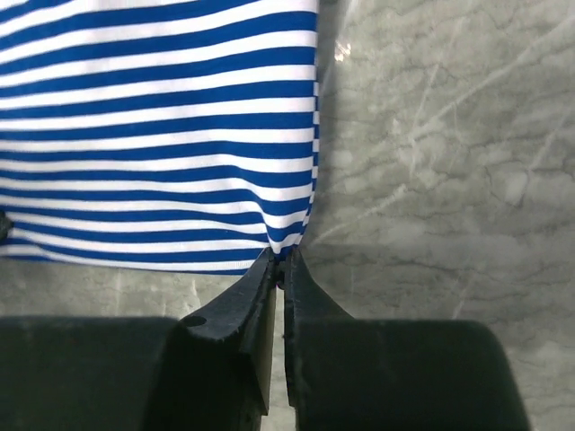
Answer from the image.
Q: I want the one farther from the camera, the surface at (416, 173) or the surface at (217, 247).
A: the surface at (217, 247)
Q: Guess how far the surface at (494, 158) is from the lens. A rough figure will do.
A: approximately 12 cm
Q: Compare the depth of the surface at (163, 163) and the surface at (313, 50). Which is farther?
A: the surface at (163, 163)
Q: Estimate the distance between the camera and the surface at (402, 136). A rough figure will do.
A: approximately 12 cm
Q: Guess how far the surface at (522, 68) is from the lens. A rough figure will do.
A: approximately 11 cm
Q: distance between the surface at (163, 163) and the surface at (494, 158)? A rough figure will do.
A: approximately 13 cm
